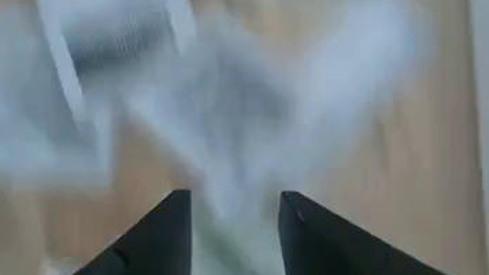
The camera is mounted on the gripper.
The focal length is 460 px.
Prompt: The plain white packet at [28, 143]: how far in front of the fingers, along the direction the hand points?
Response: 4.3 centimeters along the approach axis.

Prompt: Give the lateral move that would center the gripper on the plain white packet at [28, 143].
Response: Something like 6.8 centimeters to the left.

